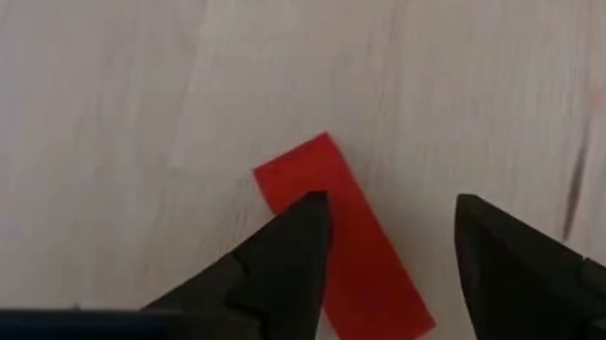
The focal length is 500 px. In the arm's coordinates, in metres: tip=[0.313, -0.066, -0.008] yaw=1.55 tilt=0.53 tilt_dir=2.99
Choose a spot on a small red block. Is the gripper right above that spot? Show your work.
Small red block: at (346, 251)
Going straight down, the gripper lands at: (387, 213)
Gap right in the image ≈ -0.010 m
Gap up in the image ≈ -0.008 m
Image right, in the arm's axes = (cos(yaw), sin(yaw)) = (cos(1.55), sin(1.55)) = (0.021, 1.000)
Image up, in the arm's axes = (-sin(yaw), cos(yaw)) = (-1.000, 0.021)
Move = gap right · image right + gap up · image up = -0.010 · (0.021, 1.000) + (-0.008) · (-1.000, 0.021) = (0.008, -0.010) m
Target = tip + move = (0.313, -0.066) + (0.008, -0.010) = (0.321, -0.076) m
Distance to move = √(0.008² + (-0.010)²) = 0.013 m
Lined up (within 0.02 m)? 0.013 < 0.02, so yes
